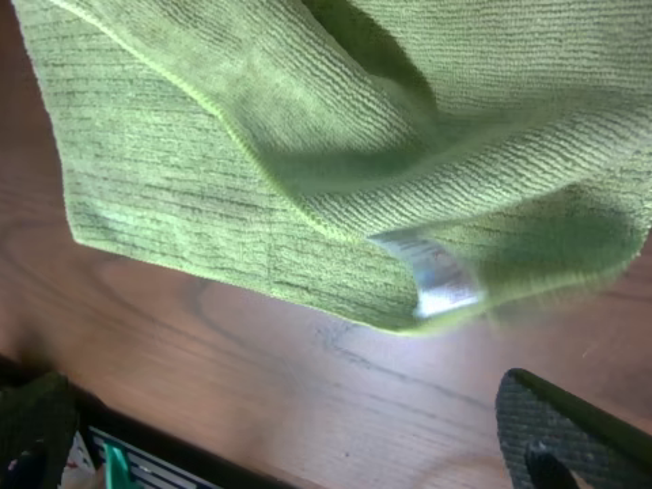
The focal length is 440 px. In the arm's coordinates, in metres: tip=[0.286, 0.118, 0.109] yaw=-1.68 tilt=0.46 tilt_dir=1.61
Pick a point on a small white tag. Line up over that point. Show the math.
Small white tag: pixel (450, 291)
Going straight down, the gripper lands at: (404, 204)
Offset right in the image: about 0.026 m
Offset up in the image: about -0.037 m
Image right, in the arm's axes = (cos(yaw), sin(yaw)) = (cos(-1.68), sin(-1.68)) = (-0.109, -0.994)
Image up, in the arm's axes = (-sin(yaw), cos(yaw)) = (0.994, -0.109)
Move = offset right * image right + offset up * image up = 0.026 * (-0.109, -0.994) + (-0.037) * (0.994, -0.109) = (-0.040, -0.022) m
Target = tip + move = (0.286, 0.118) + (-0.040, -0.022) = (0.246, 0.096) m
Length of the move = sqrt((-0.040)^2 + (-0.022)^2) = 0.046 m
Lined up before moving (within 0.02 m)? 0.046 >= 0.02, so no
